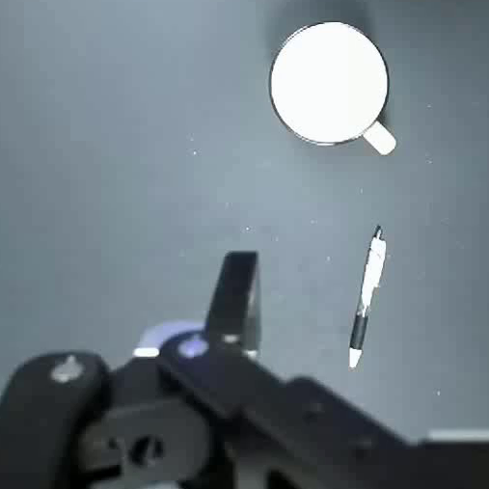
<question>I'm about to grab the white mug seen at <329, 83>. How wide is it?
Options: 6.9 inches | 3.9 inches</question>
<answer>3.9 inches</answer>
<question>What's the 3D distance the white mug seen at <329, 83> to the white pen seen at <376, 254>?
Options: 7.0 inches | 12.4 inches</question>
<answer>7.0 inches</answer>
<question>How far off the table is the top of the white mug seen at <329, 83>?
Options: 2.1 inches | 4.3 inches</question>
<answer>2.1 inches</answer>
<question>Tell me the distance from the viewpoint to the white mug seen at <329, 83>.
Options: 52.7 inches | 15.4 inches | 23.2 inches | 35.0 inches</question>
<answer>23.2 inches</answer>
